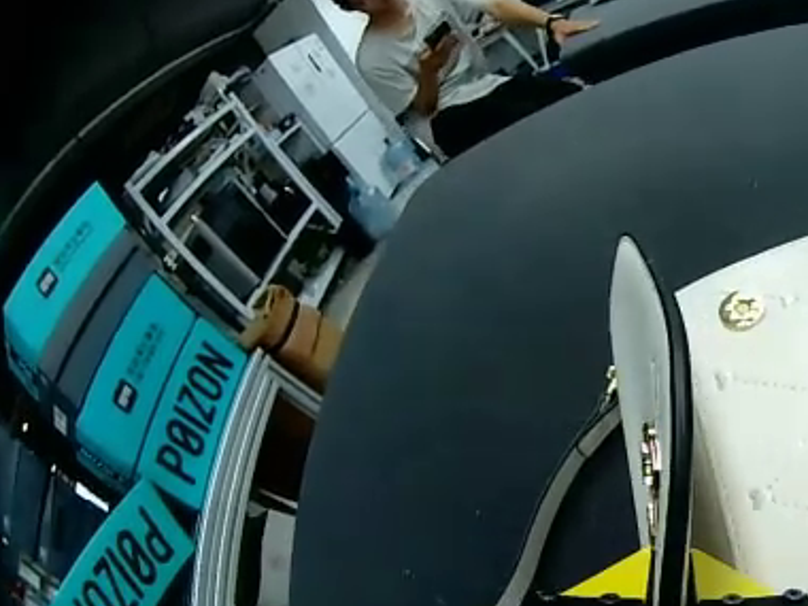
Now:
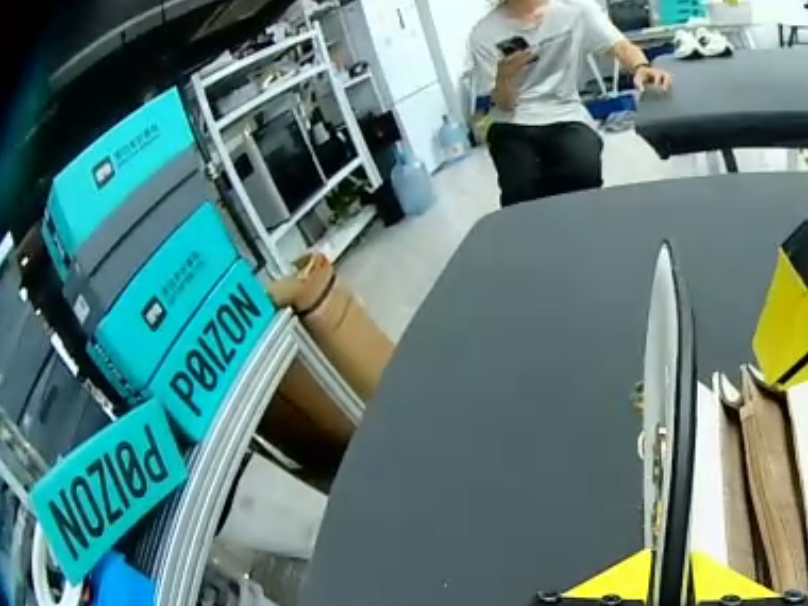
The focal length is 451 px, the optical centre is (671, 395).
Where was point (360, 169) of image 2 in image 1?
[317, 214]
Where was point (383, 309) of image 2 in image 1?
hidden
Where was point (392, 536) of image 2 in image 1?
[355, 528]
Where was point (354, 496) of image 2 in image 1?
[318, 497]
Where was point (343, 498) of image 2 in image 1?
[309, 503]
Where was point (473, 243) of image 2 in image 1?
[413, 210]
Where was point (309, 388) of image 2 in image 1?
[305, 424]
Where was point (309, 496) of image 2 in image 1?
hidden
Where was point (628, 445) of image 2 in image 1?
[601, 321]
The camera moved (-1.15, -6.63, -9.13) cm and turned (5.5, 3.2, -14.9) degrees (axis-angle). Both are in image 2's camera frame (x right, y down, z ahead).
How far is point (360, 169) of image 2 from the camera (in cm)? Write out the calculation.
In image 1: (317, 214)
Lens distortion: too large to triangulate
Depth by eye ≈ 275.8 cm
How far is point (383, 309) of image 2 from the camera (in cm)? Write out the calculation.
In image 1: hidden, so can't triangulate
Depth by eye ≈ 215.7 cm
